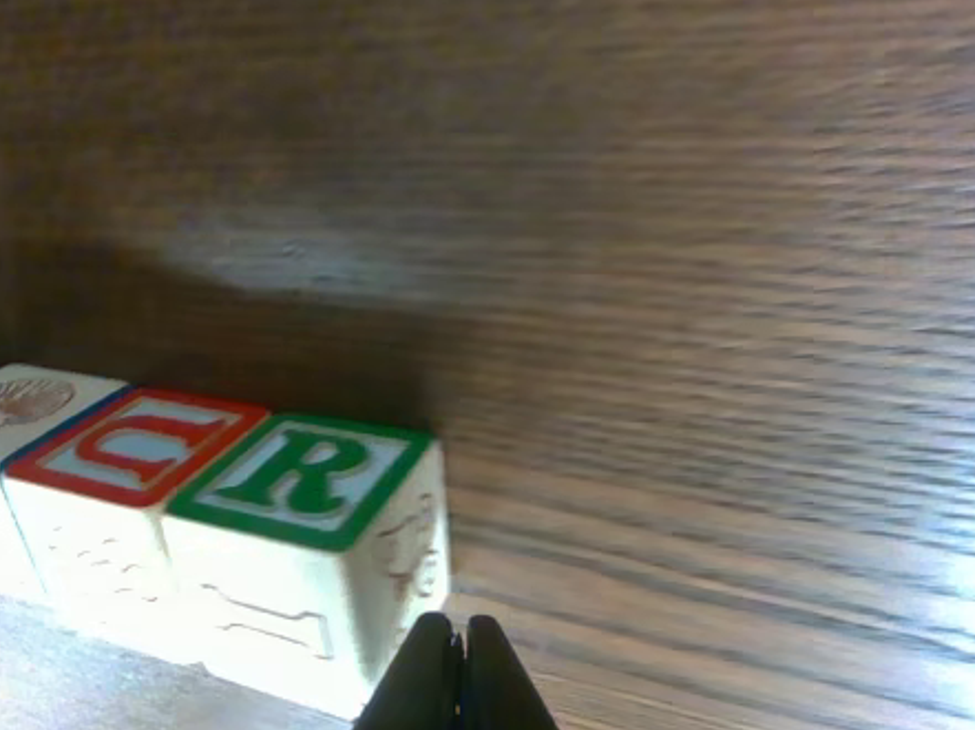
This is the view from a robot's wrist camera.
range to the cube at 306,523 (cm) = 9.3
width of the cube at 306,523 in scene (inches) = 1.7
